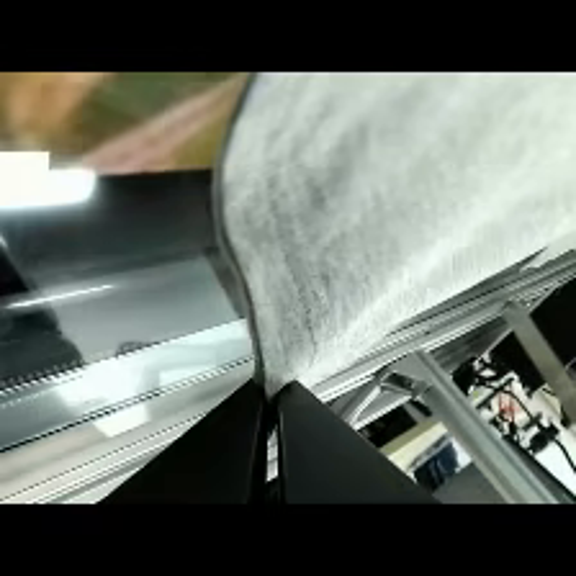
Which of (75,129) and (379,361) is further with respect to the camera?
(379,361)

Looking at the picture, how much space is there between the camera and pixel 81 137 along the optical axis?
144 mm

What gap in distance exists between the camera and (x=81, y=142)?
0.476ft

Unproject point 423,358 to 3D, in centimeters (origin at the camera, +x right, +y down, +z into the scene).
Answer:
(12.2, 4.8, 48.6)

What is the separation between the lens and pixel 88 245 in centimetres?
17.6

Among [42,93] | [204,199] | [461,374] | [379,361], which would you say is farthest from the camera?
[461,374]

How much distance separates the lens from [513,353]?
762mm

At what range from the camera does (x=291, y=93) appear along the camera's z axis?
0.175 meters

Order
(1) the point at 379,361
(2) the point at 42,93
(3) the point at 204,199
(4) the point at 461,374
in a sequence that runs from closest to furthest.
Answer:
(2) the point at 42,93 → (3) the point at 204,199 → (1) the point at 379,361 → (4) the point at 461,374

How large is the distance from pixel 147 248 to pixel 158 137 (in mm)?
45

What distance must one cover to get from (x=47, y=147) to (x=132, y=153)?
23 millimetres

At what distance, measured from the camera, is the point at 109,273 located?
193 millimetres

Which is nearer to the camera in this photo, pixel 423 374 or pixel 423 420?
pixel 423 374

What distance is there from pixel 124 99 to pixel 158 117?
0.040 feet

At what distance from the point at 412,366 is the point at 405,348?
0.058 ft

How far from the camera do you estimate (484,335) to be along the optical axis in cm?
68.0

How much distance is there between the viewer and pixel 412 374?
479mm

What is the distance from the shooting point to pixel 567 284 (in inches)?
28.64

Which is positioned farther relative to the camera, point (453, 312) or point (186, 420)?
point (453, 312)

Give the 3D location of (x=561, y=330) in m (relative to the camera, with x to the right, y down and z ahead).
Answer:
(0.340, 0.037, 0.715)

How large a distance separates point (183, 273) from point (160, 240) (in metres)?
0.026

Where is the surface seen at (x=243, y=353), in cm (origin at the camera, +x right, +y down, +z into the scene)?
(-1.3, 2.8, 31.2)
